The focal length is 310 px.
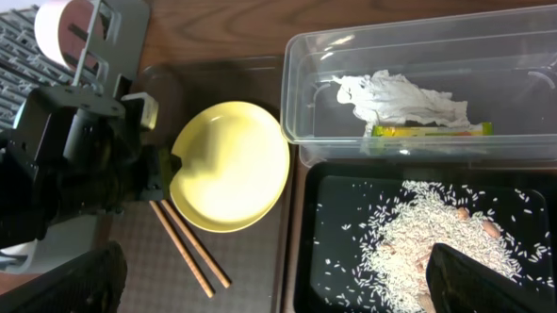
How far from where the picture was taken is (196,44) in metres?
0.52

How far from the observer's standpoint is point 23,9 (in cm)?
57.3

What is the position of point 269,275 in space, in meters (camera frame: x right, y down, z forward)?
(-0.012, 0.151, 0.385)

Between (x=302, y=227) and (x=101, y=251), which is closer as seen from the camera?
(x=101, y=251)

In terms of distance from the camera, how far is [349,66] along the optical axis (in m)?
0.40

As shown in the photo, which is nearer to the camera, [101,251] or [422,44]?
[101,251]

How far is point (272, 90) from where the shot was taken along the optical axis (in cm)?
45.6

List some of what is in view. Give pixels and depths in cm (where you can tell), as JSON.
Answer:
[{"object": "wrapper", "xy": [430, 130]}, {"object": "black tray", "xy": [332, 205], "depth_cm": 39.1}, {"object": "napkin", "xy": [399, 95], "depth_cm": 38.0}, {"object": "rice", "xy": [409, 236], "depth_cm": 35.7}, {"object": "tub", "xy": [298, 92], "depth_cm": 34.6}]

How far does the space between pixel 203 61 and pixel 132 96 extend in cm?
17.2

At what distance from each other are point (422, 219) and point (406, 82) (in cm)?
16.6

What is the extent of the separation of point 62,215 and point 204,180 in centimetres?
20.2

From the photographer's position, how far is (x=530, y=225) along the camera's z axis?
1.084ft

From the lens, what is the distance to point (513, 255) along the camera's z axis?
1.070ft

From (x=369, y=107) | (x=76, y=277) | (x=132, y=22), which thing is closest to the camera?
(x=76, y=277)

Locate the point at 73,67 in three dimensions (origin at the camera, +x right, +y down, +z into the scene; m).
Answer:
(-0.329, -0.143, 0.479)

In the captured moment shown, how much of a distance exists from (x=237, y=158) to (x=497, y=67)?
0.35 m

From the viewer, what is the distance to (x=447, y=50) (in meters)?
0.38

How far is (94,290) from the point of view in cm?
8.4
